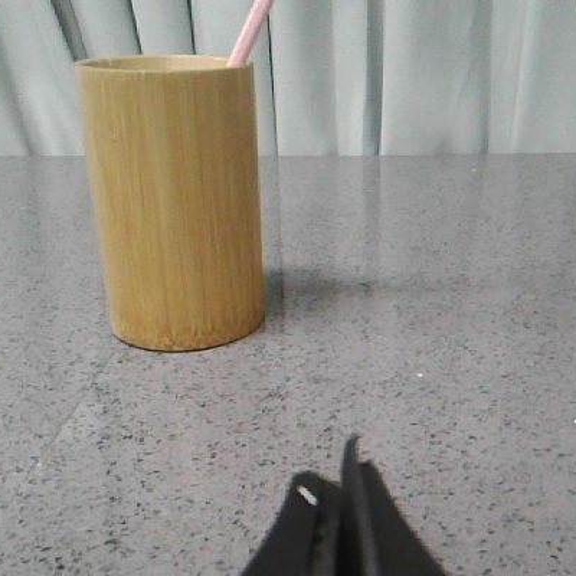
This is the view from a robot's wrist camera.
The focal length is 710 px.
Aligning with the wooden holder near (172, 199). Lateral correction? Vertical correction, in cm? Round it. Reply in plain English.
Shift it 7 cm left and 1 cm up.
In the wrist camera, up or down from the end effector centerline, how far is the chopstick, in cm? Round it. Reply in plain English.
8 cm up relative to the gripper axis.
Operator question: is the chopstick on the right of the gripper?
nope
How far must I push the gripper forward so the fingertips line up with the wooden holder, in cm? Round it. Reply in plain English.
22 cm in the pointing direction.
